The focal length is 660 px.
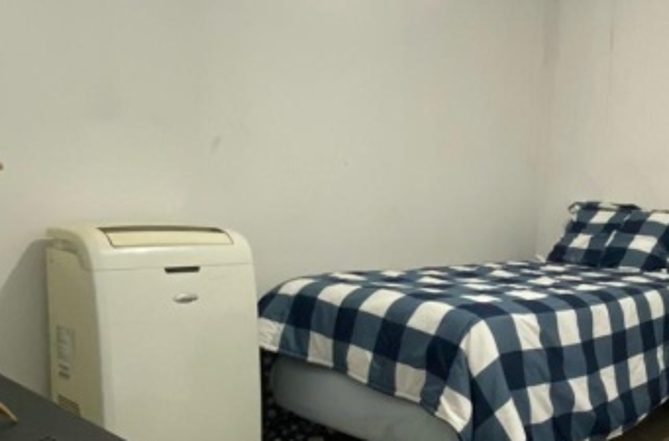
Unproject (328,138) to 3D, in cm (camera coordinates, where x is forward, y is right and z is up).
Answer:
(280, 2, 32)

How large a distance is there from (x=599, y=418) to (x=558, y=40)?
2.42 metres

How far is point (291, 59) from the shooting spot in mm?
2683

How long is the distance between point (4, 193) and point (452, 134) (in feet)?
6.10

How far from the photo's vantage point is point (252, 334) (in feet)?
7.08

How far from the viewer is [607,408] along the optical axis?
77.2 inches

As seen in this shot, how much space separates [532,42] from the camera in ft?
11.8

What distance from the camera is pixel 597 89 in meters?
3.43

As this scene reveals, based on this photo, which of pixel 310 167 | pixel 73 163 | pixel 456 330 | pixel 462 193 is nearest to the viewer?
pixel 456 330

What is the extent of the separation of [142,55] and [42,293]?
79 cm

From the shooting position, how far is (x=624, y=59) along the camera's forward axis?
3305 mm

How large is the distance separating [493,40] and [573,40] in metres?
0.54

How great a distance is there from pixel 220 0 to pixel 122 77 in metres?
0.45

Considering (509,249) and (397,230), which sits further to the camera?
(509,249)

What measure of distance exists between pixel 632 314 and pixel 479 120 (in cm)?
149

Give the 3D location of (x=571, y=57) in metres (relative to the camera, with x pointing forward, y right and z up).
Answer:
(3.56, 1.35, 0.91)

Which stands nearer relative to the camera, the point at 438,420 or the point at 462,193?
the point at 438,420

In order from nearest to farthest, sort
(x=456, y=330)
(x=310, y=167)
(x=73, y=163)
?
1. (x=456, y=330)
2. (x=73, y=163)
3. (x=310, y=167)

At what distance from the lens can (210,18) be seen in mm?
2497

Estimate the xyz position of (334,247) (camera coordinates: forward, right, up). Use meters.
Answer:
(2.84, 0.04, -0.12)

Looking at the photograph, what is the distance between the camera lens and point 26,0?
2.17 meters

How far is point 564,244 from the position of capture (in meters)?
3.21
